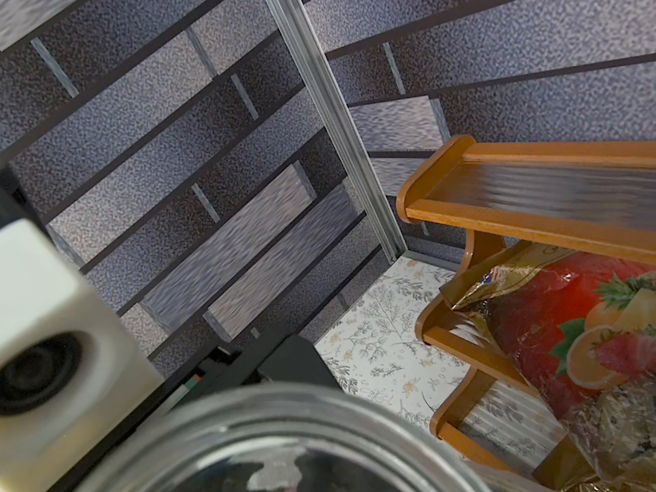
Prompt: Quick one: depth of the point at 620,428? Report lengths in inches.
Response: ~11.7 in

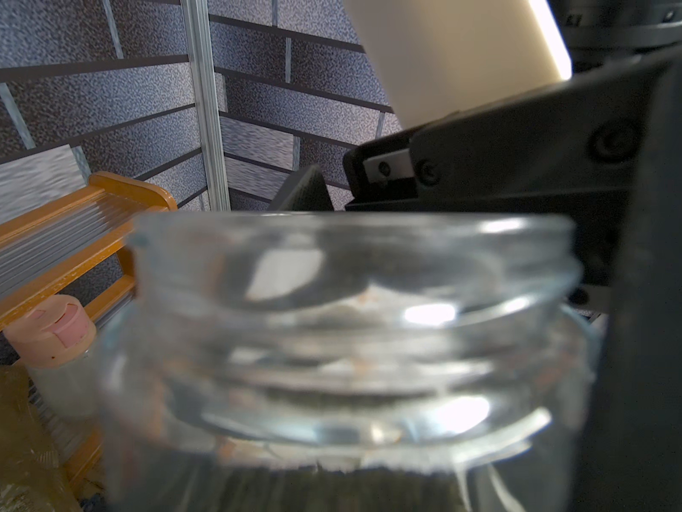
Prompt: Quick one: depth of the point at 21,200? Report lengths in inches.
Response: ~15.1 in

